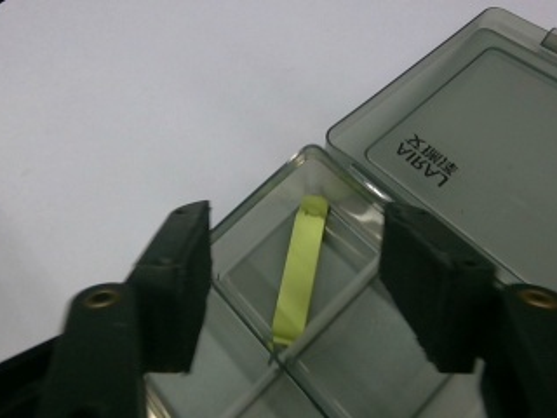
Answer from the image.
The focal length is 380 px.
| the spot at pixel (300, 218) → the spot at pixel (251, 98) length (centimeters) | 8.2 |
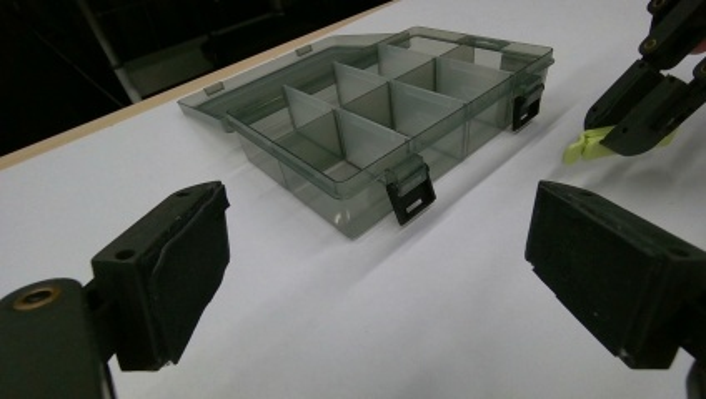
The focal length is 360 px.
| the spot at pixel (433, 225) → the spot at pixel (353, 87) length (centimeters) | 13.8 |
